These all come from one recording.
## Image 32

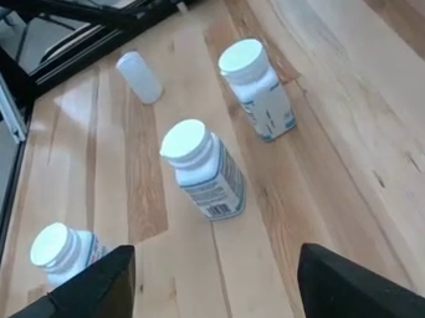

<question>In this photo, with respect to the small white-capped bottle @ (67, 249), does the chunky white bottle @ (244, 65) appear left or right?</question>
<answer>right</answer>
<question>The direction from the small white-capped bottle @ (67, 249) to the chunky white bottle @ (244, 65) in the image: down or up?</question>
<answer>up</answer>
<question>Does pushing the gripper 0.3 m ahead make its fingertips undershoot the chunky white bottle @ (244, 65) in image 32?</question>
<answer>no</answer>
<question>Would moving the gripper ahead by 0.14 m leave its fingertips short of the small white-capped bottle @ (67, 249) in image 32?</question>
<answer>yes</answer>
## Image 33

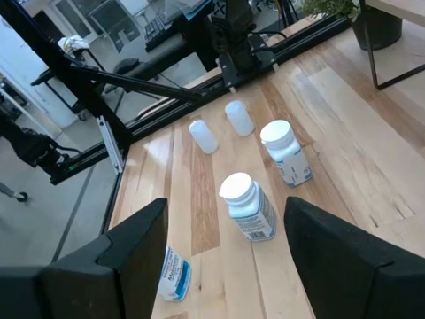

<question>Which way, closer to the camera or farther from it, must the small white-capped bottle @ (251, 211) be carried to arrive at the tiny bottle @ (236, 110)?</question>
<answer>farther</answer>
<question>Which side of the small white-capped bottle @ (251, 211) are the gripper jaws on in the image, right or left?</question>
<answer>left</answer>
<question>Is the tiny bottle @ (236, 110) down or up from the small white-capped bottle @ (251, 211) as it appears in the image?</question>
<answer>up</answer>
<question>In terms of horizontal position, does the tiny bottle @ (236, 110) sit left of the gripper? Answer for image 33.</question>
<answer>no</answer>
